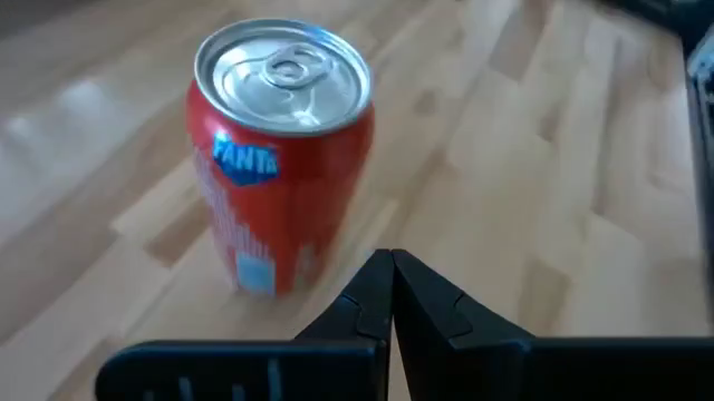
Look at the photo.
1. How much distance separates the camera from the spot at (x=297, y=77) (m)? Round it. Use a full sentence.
The spot at (x=297, y=77) has a depth from the camera of 0.11 m.
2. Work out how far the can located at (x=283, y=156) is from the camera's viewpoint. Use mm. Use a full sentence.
The can located at (x=283, y=156) is at a depth of 106 mm.
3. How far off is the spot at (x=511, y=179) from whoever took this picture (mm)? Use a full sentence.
The distance from the camera to the spot at (x=511, y=179) is 278 mm.
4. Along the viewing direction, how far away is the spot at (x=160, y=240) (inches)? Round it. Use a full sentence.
The camera is separated from the spot at (x=160, y=240) by 8 in.
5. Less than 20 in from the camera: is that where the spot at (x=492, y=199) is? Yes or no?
yes
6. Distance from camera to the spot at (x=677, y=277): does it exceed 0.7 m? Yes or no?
no
